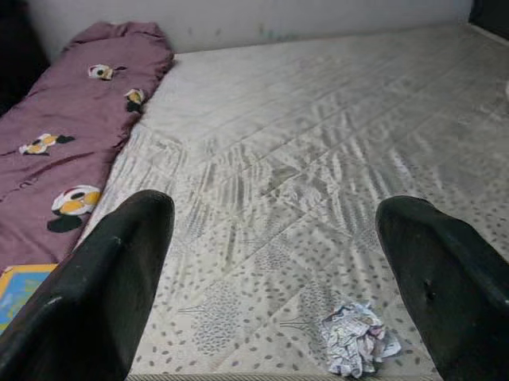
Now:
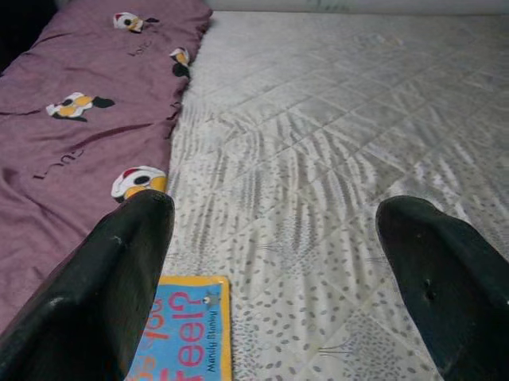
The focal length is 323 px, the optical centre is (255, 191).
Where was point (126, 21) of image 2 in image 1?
[98, 72]
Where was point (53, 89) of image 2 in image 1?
[28, 133]
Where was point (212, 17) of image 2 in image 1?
[174, 60]
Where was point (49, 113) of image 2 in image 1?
[21, 152]
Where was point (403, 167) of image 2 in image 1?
[299, 166]
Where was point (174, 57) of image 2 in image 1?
[128, 97]
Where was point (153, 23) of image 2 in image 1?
[120, 70]
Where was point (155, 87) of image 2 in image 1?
[109, 123]
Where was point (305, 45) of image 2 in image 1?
[249, 73]
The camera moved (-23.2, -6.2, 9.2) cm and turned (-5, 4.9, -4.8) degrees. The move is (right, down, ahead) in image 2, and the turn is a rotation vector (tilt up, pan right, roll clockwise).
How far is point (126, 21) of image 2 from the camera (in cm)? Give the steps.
In image 1: (98, 72)
Lens distortion: small
With the camera's turn undone = (98, 72) rotated by (5, -4.9, 4.8) degrees = (68, 17)
Parallax in x = 68 − 126 = -58 px
Pixels from centre = 68 − 255 = -187 px
Depth = (focal length × move right − pixels from centre × move ahead) / parallax = (323 × (-23.2) − (-187) × 9.2) / (-58) = (-7493.6 − (-1720.4)) / (-58) = -5773.2 / (-58) = 99.5 cm
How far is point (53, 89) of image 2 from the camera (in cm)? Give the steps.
In image 1: (28, 133)
Lens distortion: small
With the camera's turn undone = (28, 133) rotated by (5, -4.9, 4.8) degrees = (-15, 76)
Parallax in x = -15 − 53 = -68 px
Pixels from centre = -15 − 255 = -270 px
Depth = (focal length × move right − pixels from centre × move ahead) / parallax = (323 × (-23.2) − (-270) × 9.2) / (-68) = (-7493.6 − (-2484)) / (-68) = -5009.6 / (-68) = 73.7 cm
